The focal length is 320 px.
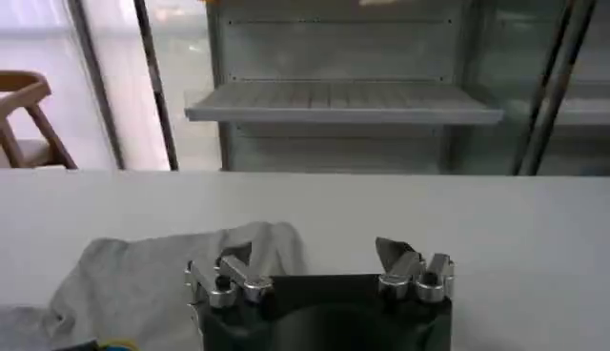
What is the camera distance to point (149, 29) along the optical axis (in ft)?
2.44

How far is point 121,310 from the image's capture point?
21.1 centimetres

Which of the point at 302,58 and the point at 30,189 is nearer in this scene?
the point at 30,189

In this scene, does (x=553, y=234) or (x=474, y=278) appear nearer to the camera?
(x=474, y=278)

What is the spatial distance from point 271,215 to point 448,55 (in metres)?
1.11

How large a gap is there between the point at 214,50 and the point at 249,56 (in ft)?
0.44

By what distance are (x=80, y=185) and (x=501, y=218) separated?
46.6 cm

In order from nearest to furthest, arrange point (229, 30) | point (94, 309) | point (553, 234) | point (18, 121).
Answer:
point (94, 309) → point (553, 234) → point (229, 30) → point (18, 121)

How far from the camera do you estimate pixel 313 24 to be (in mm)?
1137

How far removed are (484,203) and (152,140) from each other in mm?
1662

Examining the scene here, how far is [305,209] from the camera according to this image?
1.058 ft

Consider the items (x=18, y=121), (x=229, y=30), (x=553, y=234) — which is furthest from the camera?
(x=18, y=121)

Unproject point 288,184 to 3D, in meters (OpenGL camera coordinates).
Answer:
(-0.024, -0.003, -0.371)

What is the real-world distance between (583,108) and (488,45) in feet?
1.08

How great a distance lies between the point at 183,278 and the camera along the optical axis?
0.779 ft

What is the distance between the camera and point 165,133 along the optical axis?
0.85 m

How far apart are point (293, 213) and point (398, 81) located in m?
1.03

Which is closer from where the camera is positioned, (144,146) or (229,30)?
(229,30)

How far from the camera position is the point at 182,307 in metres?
0.21

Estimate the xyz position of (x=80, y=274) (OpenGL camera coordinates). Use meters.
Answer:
(-0.177, -0.072, -0.242)

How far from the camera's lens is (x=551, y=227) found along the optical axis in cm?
29.0

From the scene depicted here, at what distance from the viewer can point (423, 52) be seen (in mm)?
1151

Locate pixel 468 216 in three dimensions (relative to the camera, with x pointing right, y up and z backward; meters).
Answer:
(0.157, -0.034, -0.309)
